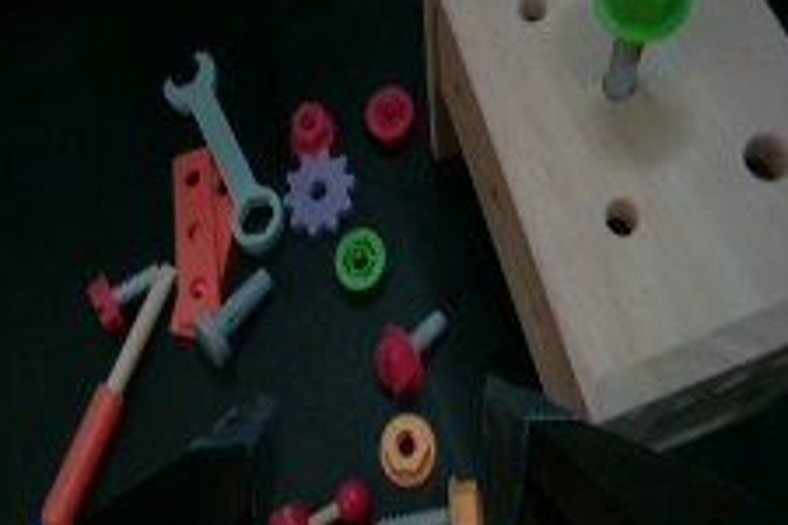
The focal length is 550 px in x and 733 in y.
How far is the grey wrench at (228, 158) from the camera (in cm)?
37.8
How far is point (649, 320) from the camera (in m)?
0.202
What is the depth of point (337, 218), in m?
0.366
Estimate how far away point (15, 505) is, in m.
0.348
